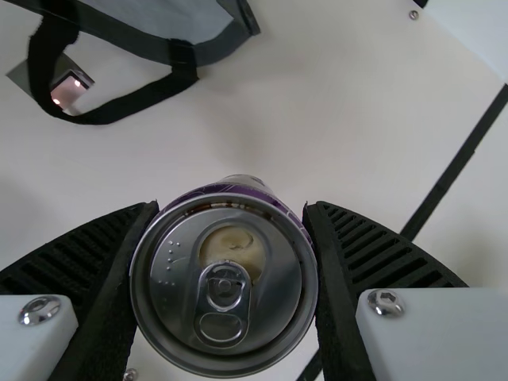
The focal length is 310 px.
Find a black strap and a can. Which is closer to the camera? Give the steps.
Black strap: at (180, 81), depth: about 35.1 cm
Can: at (223, 274), depth: about 8.7 cm
Compare the depths: 8.7 < 35.1
Closer: can
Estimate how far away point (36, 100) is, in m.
0.324
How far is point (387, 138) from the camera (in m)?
0.392
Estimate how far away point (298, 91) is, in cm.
38.2
